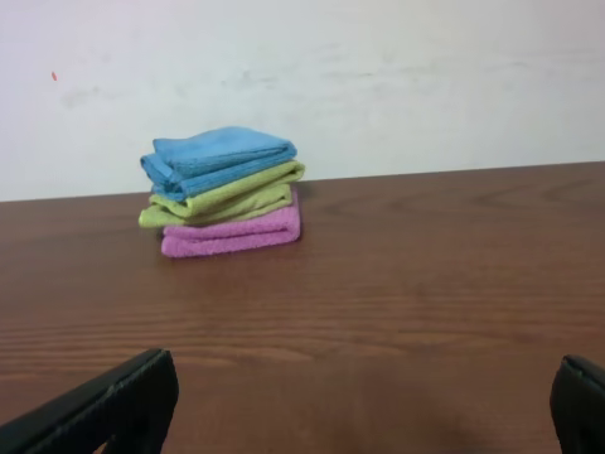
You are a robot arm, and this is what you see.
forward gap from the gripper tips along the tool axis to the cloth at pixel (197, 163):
13.5 inches
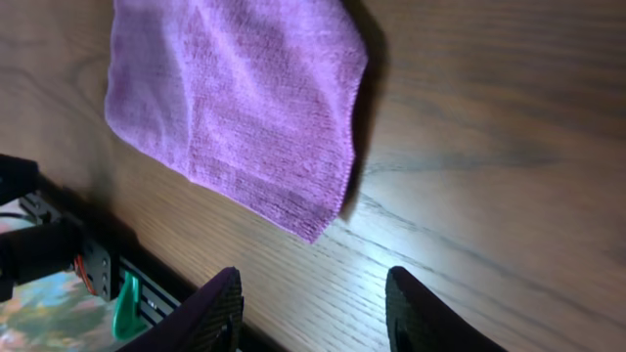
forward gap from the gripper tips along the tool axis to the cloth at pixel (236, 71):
7.0 inches
